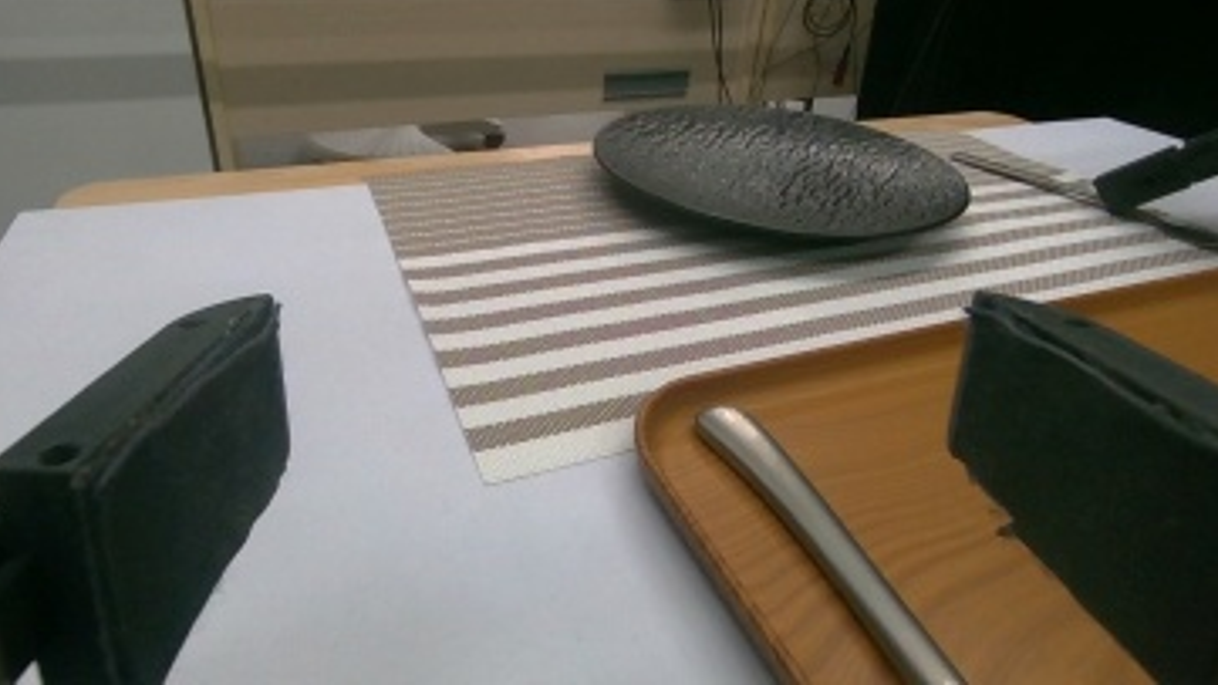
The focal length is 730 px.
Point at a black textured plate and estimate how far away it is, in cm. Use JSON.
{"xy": [797, 173], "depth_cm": 44.4}
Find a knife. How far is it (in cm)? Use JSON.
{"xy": [727, 426], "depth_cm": 23.2}
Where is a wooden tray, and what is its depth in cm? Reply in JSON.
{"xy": [851, 406], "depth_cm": 25.2}
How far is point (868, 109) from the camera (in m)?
1.515
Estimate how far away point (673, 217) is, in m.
0.395
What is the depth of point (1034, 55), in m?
1.459
